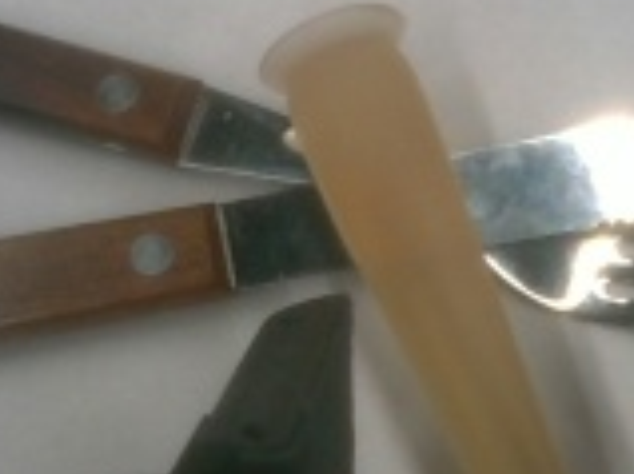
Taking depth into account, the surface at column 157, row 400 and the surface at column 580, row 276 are 6 cm apart.
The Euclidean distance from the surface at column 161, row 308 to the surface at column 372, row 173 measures 4 cm.
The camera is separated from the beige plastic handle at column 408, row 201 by 11 cm.
